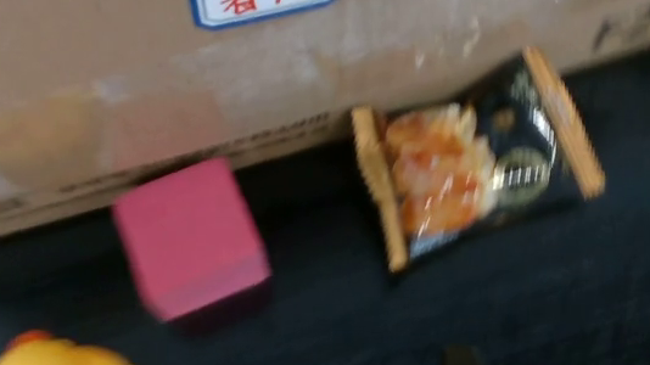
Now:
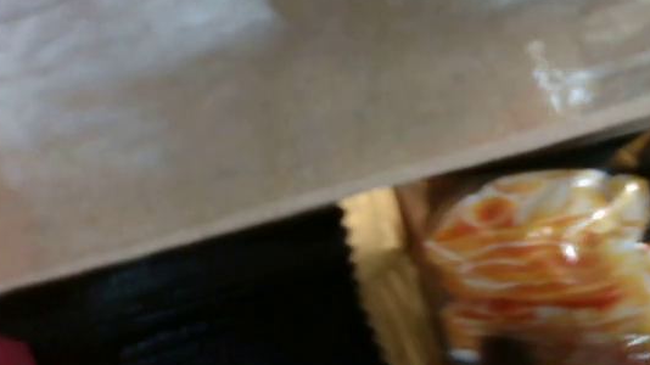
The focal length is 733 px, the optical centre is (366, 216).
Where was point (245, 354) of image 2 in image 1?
[332, 210]
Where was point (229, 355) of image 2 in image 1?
[325, 211]
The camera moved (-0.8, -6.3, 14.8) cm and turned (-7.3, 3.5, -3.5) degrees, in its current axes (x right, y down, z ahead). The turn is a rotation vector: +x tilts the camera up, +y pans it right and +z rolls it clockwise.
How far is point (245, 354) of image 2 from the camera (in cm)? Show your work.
Match in image 1: (332, 210)
Lens distortion: small
Corrected for the turn = (332, 210) rotated by (7.3, -3.5, 3.5) degrees = (290, 112)
Shift in y = 112 − 354 = -242 px
Pixels from centre = 112 − 216 = -104 px
Depth = (focal length × move down − pixels from centre × move ahead) ÷ shift = (733 × (-6.3) − (-104) × 14.8) ÷ (-242) = (-4617.9 − (-1539.2)) ÷ (-242) = -3078.7 ÷ (-242) = 12.7 cm
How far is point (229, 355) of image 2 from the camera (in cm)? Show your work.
Match in image 1: (325, 211)
Lens distortion: small
Corrected for the turn = (325, 211) rotated by (7.3, -3.5, 3.5) degrees = (283, 113)
Shift in y = 113 − 355 = -242 px
Pixels from centre = 113 − 216 = -103 px
Depth = (focal length × move down − pixels from centre × move ahead) ÷ shift = (733 × (-6.3) − (-103) × 14.8) ÷ (-242) = (-4617.9 − (-1524.4)) ÷ (-242) = -3093.5 ÷ (-242) = 12.8 cm
